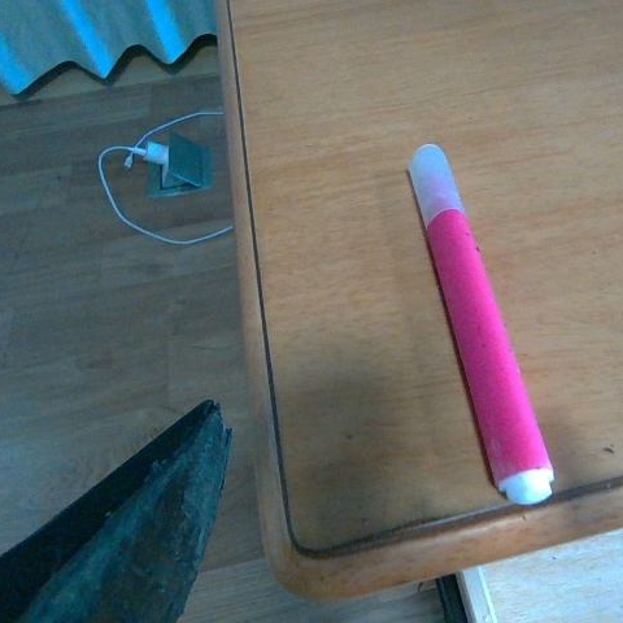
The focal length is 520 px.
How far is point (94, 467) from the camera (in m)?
0.661
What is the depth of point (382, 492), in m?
0.140
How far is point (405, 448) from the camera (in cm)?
14.7
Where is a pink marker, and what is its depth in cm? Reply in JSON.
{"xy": [484, 352], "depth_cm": 15.0}
